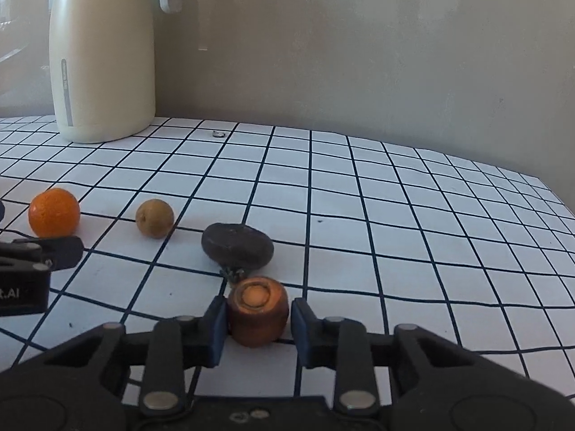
Quick one: is the dark wrinkled fruit at pixel x=237, y=245 under 10 mm wide? no
What is the longest dimension of the dark wrinkled fruit at pixel x=237, y=245? [mm] Roughly is fine. Leave out the unit. 43
Length of the straight line joining the dark wrinkled fruit at pixel x=237, y=245 and the carrot stub at pixel x=257, y=311? [mm] Roughly is fine. Leave out the unit. 61
How far is the carrot stub at pixel x=257, y=311 from me, looking through this camera? [mm] Roughly is fine. Leave out the unit. 134
Which of the two, the checked worktop at pixel x=358, y=198 or the dark wrinkled fruit at pixel x=237, y=245, is further from the camera? checked worktop
